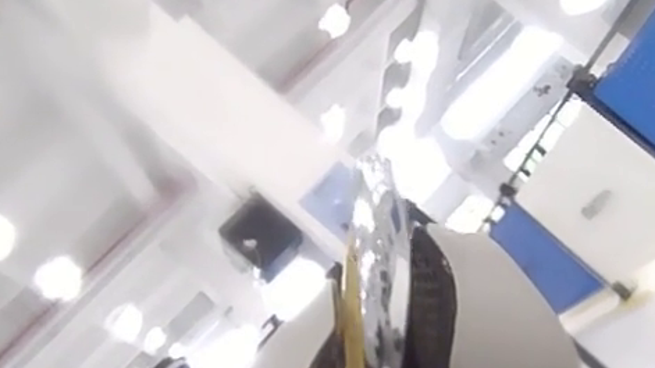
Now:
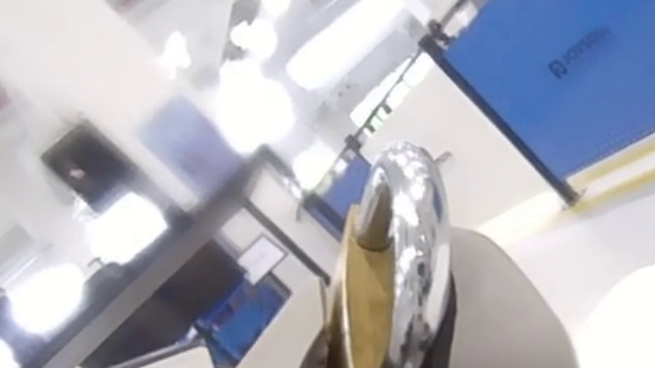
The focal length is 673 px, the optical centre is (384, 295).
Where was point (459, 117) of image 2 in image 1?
[616, 153]
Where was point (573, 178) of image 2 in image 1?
out of view
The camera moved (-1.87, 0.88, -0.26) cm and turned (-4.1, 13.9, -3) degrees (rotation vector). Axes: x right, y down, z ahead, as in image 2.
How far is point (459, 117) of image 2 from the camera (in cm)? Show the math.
Same point in image 1: (616, 153)
Lens distortion: small
Without the rotation = (616, 153) rotated by (4.1, -13.9, 3) degrees = (455, 118)
Parallax in x = 455 - 459 = -4 px, too small to triangulate
Depth by eye ≈ 335.4 cm
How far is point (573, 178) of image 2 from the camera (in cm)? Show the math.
Same point in image 1: out of view, so can't triangulate
Depth by eye ≈ 334.7 cm
